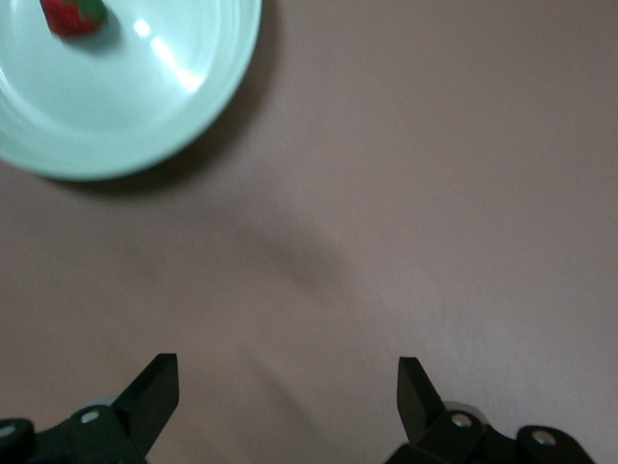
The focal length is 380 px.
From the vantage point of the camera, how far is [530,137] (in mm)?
225

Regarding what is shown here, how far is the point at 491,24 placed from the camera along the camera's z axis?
0.737 ft

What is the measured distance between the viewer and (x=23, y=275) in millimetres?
230

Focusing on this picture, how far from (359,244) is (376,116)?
0.255 ft

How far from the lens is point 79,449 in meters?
0.09

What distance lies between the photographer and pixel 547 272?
226 millimetres

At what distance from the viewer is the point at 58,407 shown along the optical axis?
23.1cm

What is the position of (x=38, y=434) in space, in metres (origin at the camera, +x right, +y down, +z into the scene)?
(-0.077, 0.056, 0.105)

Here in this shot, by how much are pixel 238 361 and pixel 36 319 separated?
0.421ft

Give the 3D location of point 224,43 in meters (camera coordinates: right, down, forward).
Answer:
(-0.051, -0.112, 0.215)

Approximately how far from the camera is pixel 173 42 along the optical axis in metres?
0.22

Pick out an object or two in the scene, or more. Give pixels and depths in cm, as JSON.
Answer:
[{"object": "plate", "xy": [126, 105], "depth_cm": 22.2}]

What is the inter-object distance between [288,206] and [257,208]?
0.062 feet

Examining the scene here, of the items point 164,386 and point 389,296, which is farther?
point 389,296

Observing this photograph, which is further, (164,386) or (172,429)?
(172,429)

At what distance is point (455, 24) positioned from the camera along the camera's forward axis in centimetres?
22.5

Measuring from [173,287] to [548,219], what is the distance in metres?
0.23
